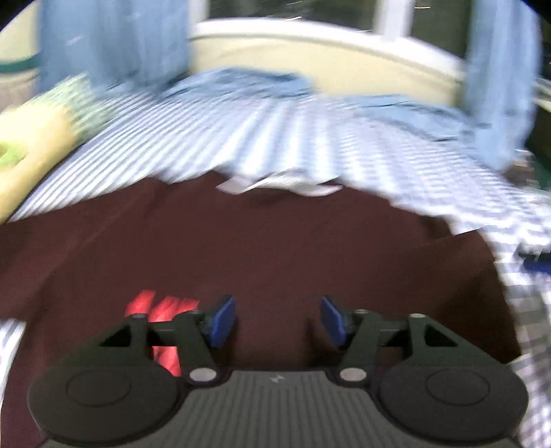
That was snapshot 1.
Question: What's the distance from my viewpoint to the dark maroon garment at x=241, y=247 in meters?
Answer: 0.281

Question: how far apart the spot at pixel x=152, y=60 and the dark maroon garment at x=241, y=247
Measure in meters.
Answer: 0.838

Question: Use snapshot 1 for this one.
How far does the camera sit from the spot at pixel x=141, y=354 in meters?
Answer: 0.062

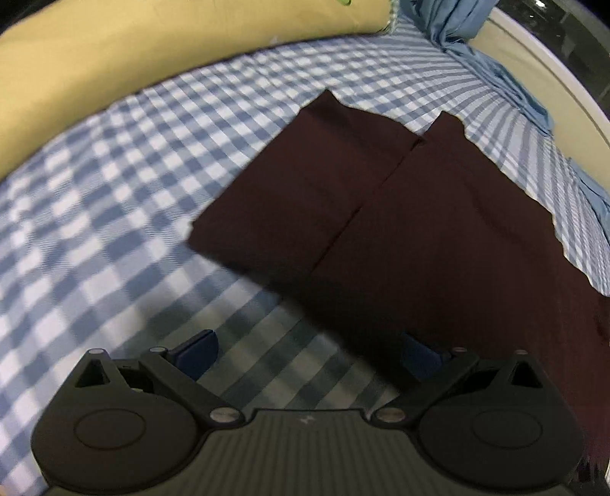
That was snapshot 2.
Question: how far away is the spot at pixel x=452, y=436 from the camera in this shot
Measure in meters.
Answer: 0.048

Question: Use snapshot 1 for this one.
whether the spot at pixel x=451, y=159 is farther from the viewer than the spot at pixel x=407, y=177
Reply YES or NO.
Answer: YES

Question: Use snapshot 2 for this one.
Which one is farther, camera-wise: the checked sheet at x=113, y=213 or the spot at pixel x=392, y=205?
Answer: spot at pixel x=392, y=205

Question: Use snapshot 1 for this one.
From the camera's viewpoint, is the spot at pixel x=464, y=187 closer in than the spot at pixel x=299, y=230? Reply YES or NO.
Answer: NO

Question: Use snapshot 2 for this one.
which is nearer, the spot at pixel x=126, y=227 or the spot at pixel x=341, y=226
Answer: spot at pixel x=126, y=227

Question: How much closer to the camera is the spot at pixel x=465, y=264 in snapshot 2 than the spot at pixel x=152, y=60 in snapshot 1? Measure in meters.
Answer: 0.426

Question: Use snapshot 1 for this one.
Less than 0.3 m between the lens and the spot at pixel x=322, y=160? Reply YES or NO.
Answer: NO

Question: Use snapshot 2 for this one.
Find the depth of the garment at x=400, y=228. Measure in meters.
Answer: 0.223

